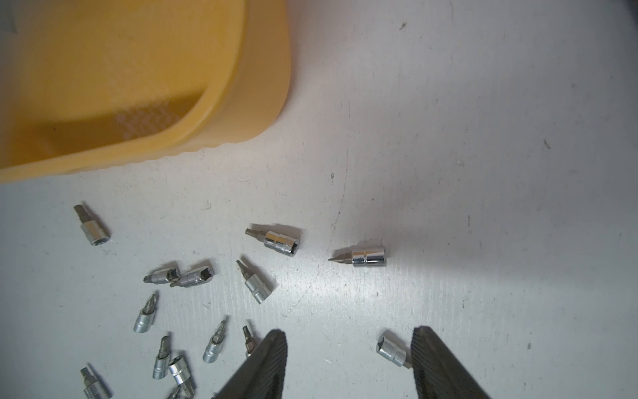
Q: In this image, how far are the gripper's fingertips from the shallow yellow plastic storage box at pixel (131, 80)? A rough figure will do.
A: Around 20 cm, I'd say.
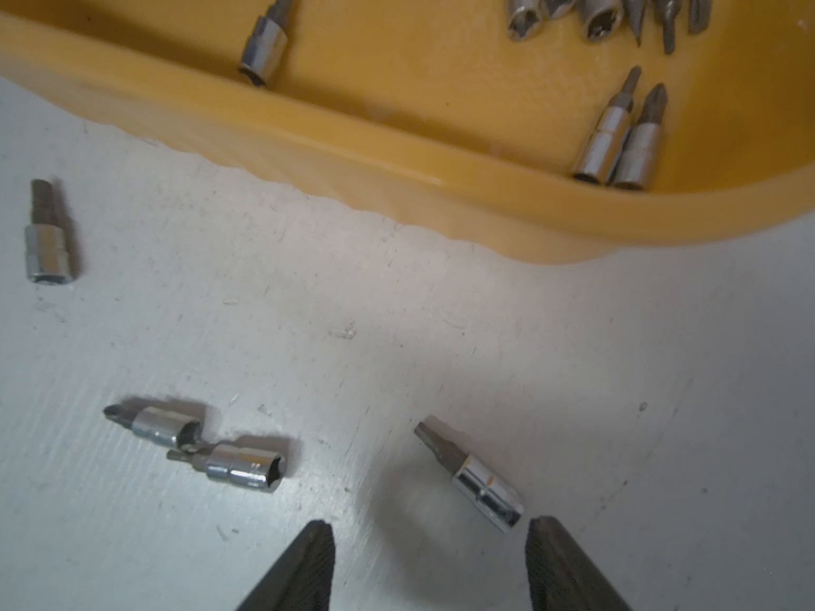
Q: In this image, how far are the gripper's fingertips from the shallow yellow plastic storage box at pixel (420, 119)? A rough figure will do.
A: Around 12 cm, I'd say.
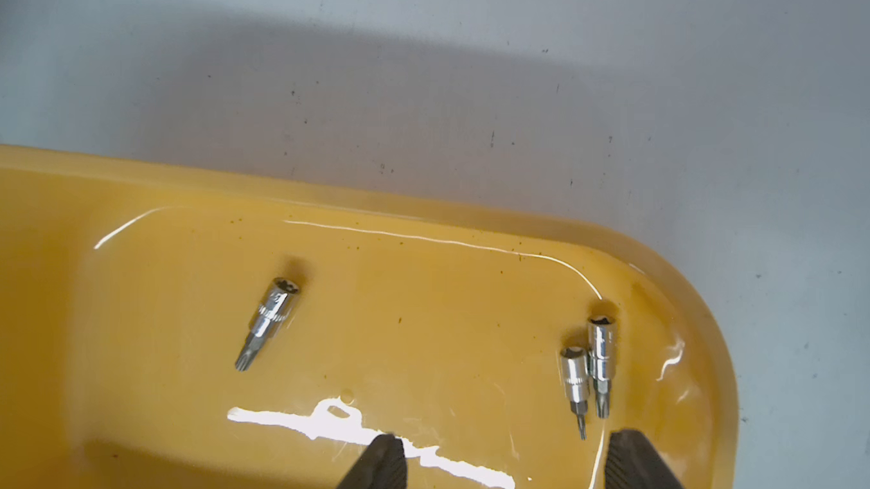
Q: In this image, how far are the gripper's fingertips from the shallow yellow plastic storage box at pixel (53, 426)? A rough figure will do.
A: Around 19 cm, I'd say.
